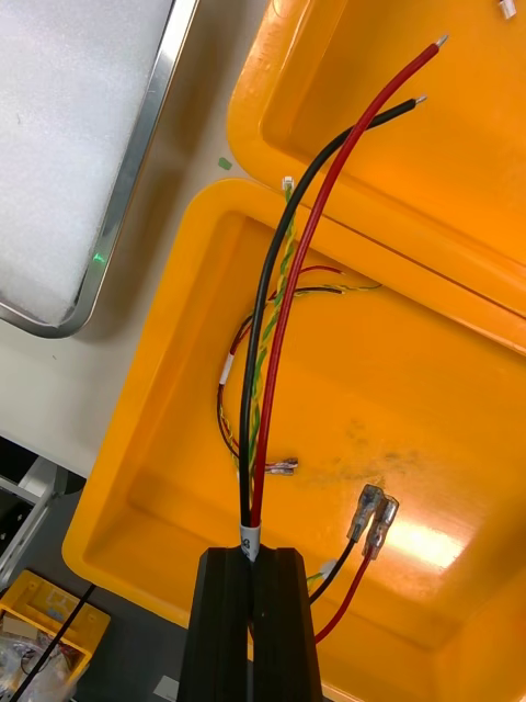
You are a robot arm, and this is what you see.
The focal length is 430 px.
- If you stretched a string from the spot at column 384, row 45 straight to the spot at column 436, row 383, how long would it be? A rough figure will do.
- ~20 cm
- Please tell me whether the spot at column 295, row 403 or the spot at column 187, row 511 is farther from the camera.
- The spot at column 187, row 511
- Verify: the spot at column 436, row 383 has smaller depth from the camera than the spot at column 457, row 182. Return a boolean.
- False
- Determine whether the spot at column 384, row 45 or the spot at column 288, row 459 is closer to the camera.
- The spot at column 384, row 45
- Give me the direct distance from the spot at column 457, row 182 to the spot at column 187, row 511. A rough figure will do.
- ~31 cm
- does the camera sit more than 13 cm from the spot at column 186, row 92
Return a boolean.
- True
